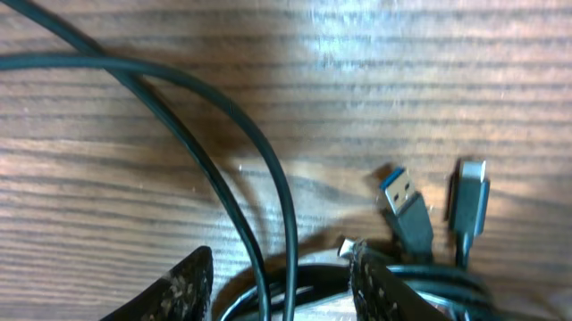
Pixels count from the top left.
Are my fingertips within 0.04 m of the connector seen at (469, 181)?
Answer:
No
